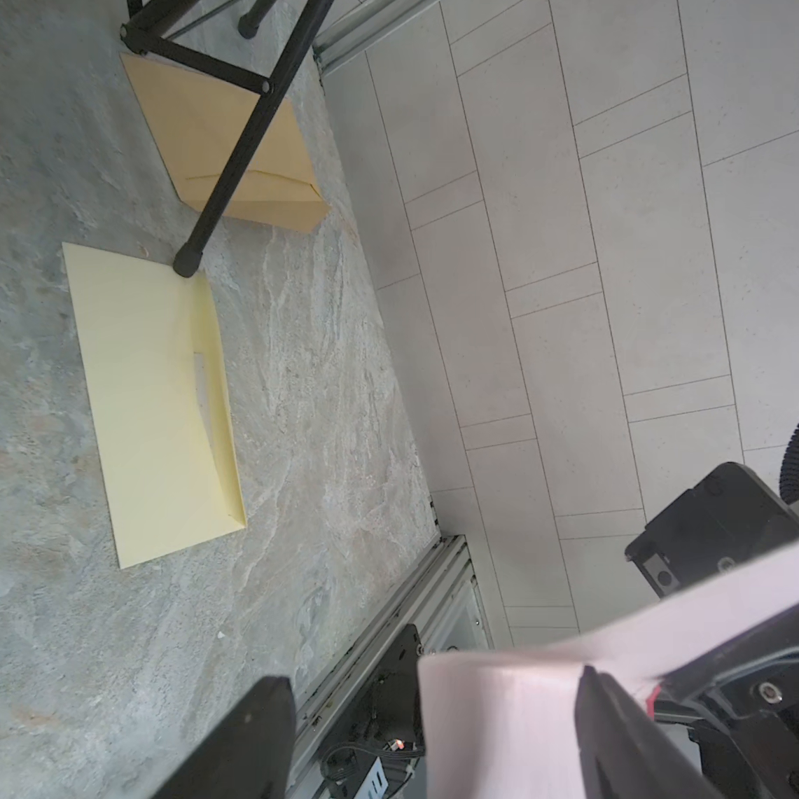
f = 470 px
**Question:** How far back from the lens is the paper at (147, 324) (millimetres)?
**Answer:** around 371 mm

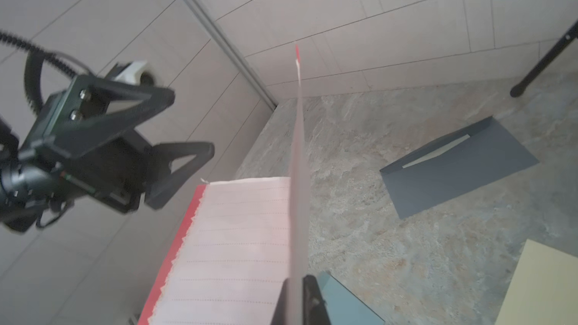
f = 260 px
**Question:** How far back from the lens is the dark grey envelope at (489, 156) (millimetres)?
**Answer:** around 437 mm

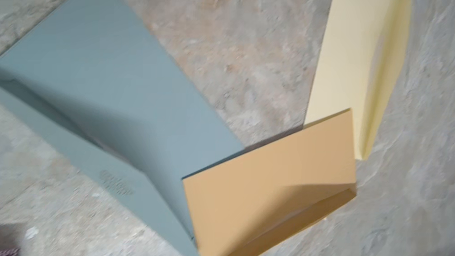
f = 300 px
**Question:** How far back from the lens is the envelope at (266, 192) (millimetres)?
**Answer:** around 320 mm

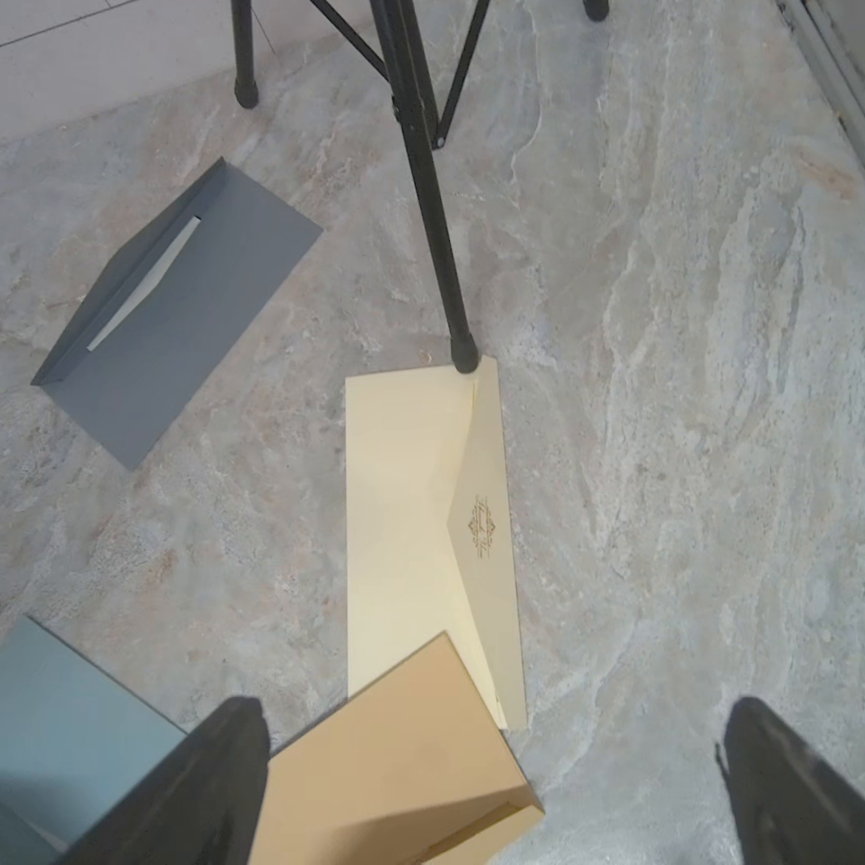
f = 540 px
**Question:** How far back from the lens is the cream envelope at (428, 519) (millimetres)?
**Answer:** around 368 mm

